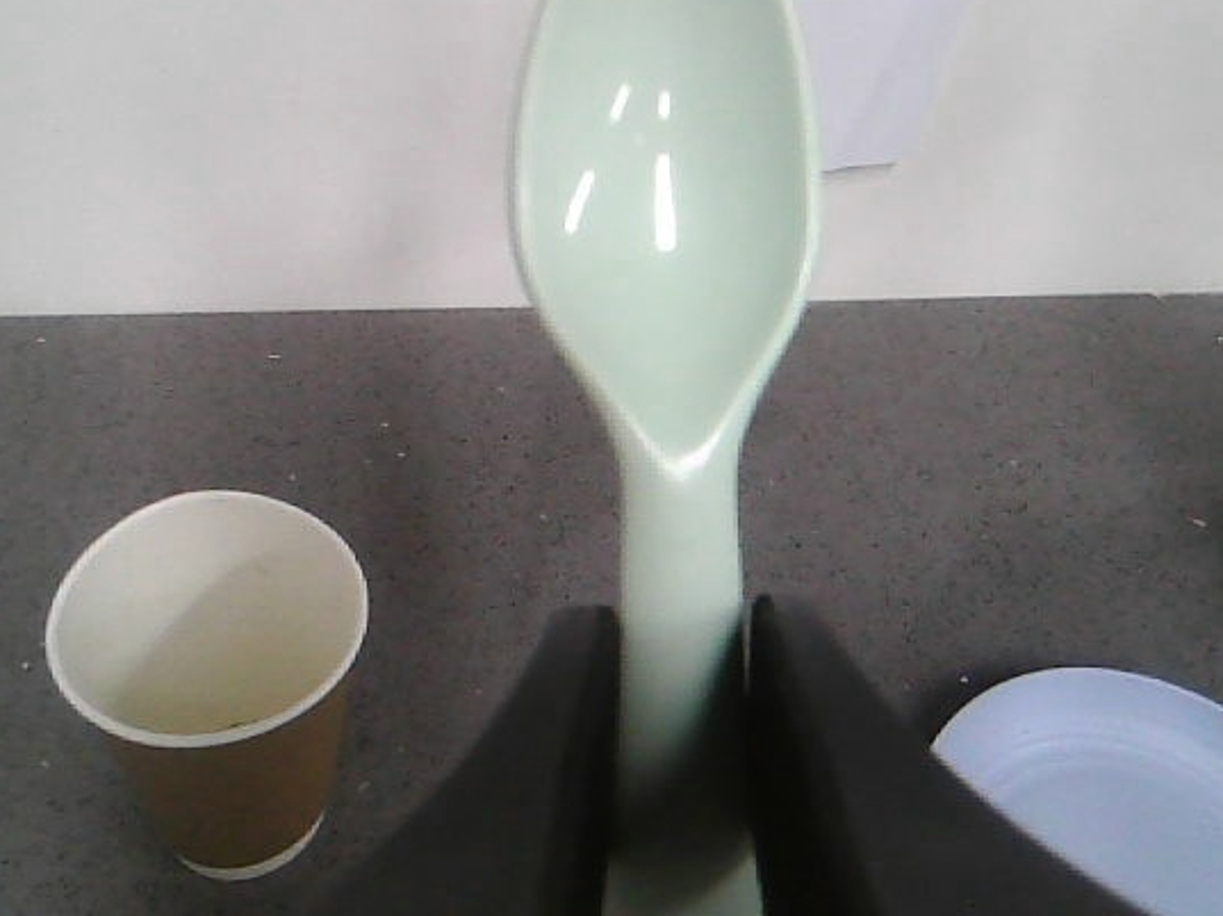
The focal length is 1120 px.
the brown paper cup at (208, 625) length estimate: 4.6 inches.
